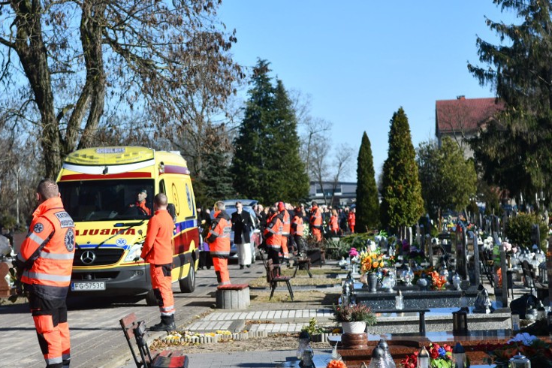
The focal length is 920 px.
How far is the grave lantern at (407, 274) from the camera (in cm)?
1564.8
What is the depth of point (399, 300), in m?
13.820
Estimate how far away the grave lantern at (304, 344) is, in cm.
999.2
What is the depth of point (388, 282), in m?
14.914
